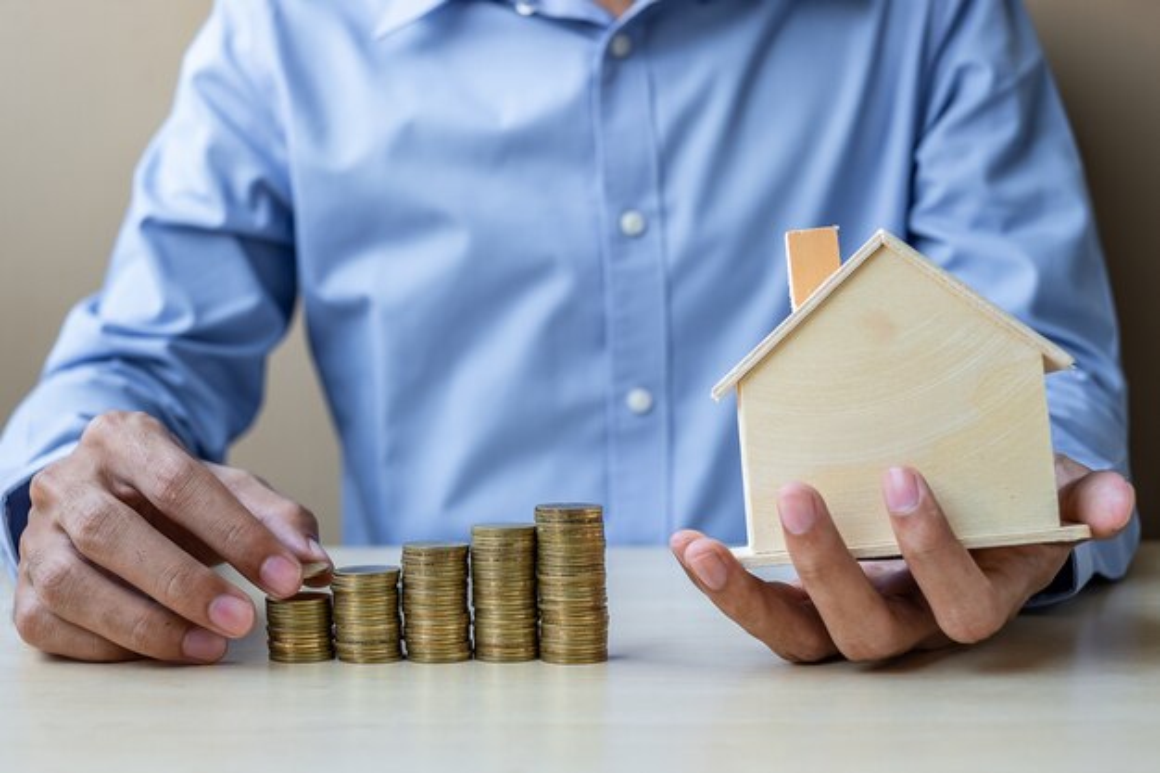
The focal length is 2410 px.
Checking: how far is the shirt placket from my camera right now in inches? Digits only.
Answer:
46.9
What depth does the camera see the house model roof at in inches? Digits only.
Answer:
30.4
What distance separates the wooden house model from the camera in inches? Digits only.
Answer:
30.8
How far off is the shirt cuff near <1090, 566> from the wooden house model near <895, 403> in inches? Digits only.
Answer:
7.5
